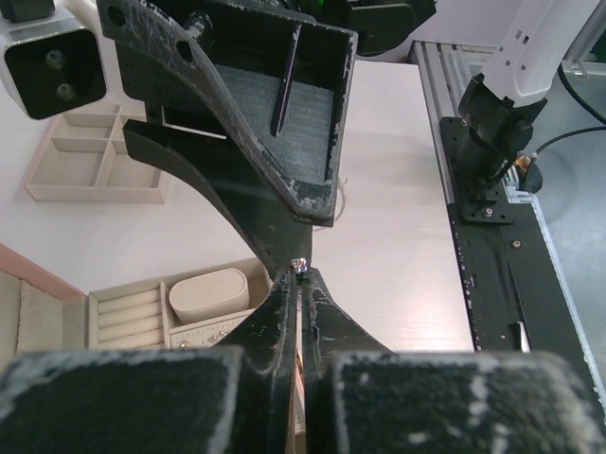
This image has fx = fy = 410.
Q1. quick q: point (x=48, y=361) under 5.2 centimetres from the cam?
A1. yes

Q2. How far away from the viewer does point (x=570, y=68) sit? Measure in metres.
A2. 0.75 metres

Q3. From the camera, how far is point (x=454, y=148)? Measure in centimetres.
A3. 60 centimetres

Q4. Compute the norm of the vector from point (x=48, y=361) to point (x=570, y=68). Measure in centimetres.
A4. 94 centimetres

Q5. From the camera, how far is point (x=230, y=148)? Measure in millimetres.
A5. 205 millimetres

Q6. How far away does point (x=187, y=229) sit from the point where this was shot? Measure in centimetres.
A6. 51 centimetres

